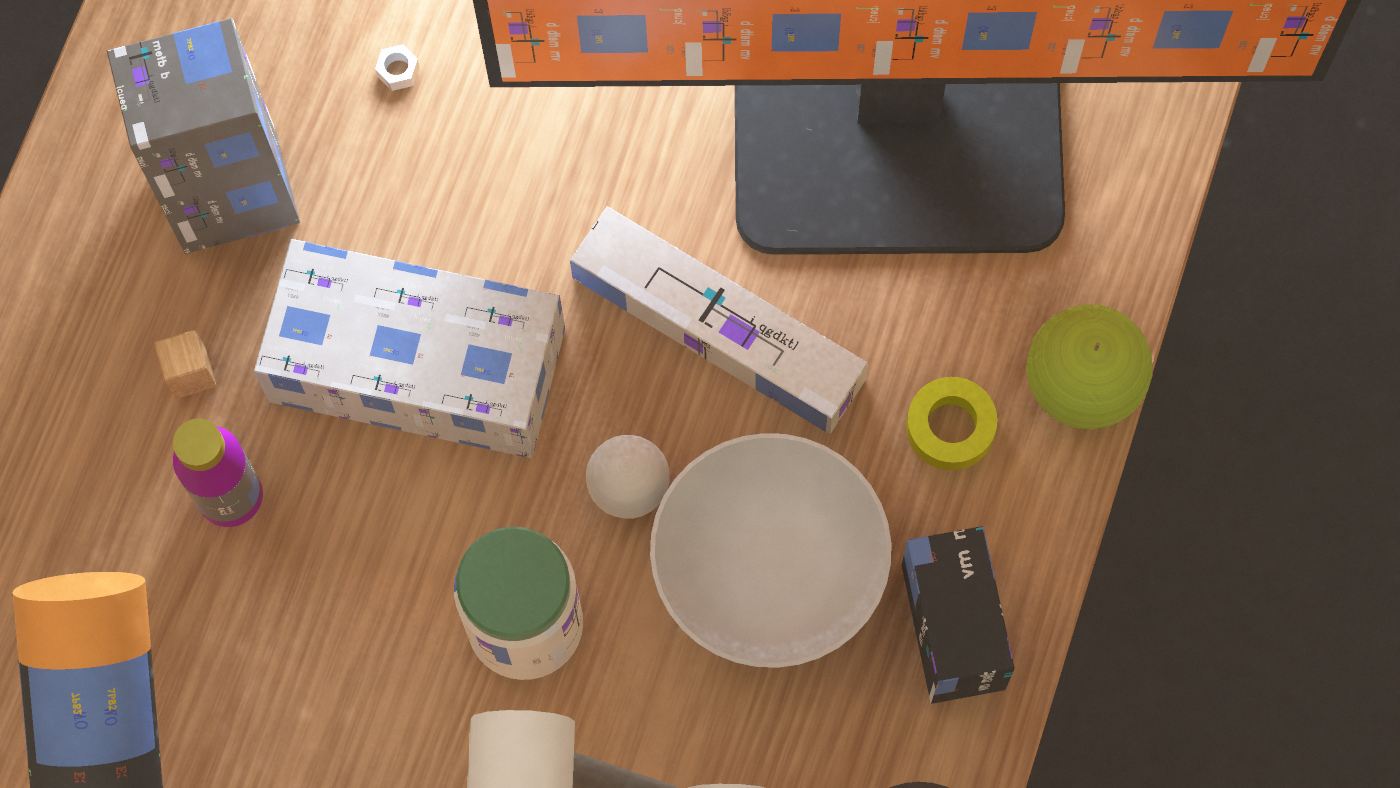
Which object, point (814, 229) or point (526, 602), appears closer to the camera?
point (526, 602)

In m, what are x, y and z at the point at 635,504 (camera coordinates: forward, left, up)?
(1.923, 0.041, -0.070)

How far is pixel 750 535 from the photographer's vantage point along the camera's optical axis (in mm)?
1954

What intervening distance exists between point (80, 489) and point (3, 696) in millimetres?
143

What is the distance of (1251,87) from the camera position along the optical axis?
9.683 feet

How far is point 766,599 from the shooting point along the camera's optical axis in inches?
76.44

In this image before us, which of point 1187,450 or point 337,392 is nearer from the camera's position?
point 337,392

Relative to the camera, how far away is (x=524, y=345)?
192.6 cm

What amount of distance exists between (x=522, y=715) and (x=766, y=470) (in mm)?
461

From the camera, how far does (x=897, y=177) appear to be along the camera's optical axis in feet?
6.62

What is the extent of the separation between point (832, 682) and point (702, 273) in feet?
0.92

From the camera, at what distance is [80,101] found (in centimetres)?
205.2

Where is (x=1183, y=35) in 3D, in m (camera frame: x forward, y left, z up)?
(1.869, -0.300, 0.222)

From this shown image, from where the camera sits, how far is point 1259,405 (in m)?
2.86

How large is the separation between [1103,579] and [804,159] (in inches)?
35.59

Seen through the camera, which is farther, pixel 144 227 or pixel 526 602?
pixel 144 227

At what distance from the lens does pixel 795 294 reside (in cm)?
200.6
